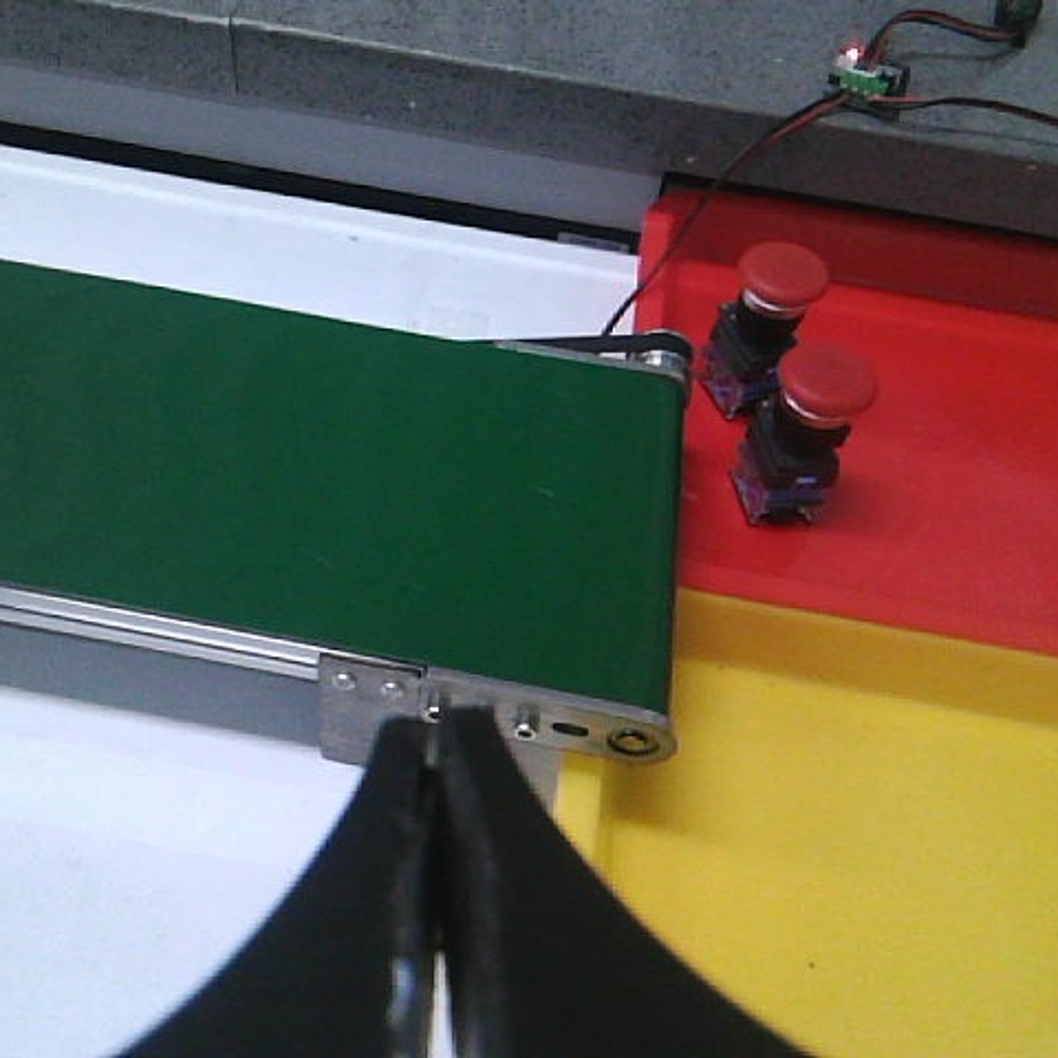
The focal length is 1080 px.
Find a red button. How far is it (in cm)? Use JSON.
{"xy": [783, 274], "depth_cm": 45.8}
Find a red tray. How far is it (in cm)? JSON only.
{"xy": [979, 519], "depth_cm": 48.0}
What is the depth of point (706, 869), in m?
0.374
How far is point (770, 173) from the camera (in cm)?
52.5
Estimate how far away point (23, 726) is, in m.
0.393
